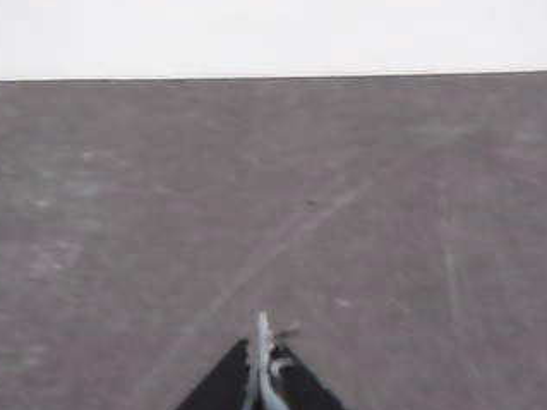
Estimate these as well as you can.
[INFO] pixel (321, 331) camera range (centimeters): 40.4
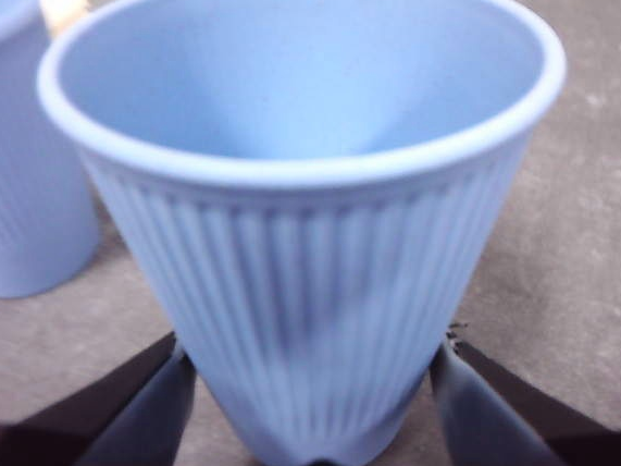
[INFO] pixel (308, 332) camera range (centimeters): 7.3
